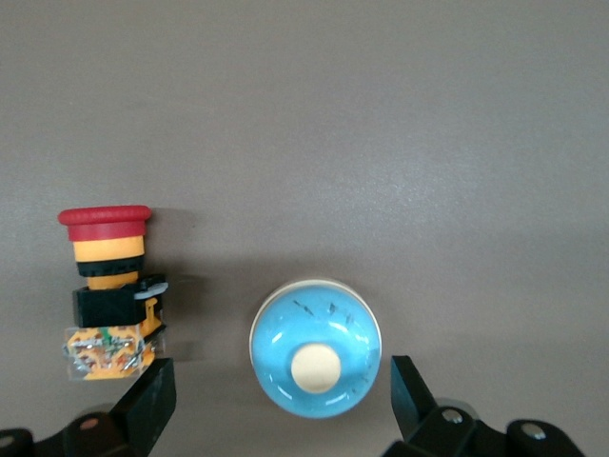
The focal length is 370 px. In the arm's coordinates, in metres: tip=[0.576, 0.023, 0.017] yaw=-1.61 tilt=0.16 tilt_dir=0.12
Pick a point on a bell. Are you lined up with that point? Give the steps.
Bell: pixel (317, 348)
Where the gripper would land: (282, 364)
Error right in the image ≈ 0.016 m
Error up in the image ≈ 0.010 m
Image right, in the arm's axes = (cos(yaw), sin(yaw)) = (cos(-1.61), sin(-1.61)) = (-0.039, -0.999)
Image up, in the arm's axes = (-sin(yaw), cos(yaw)) = (0.999, -0.039)
Move = error right · image right + error up · image up = 0.016 · (-0.039, -0.999) + 0.010 · (0.999, -0.039) = (0.009, -0.016) m
New position = tip + move = (0.576, 0.023) + (0.009, -0.016) = (0.585, 0.007) m
Length of the move = √(0.009² + (-0.016)²) = 0.018 m
Lined up (within 0.02 m)? 0.018 < 0.02, so yes
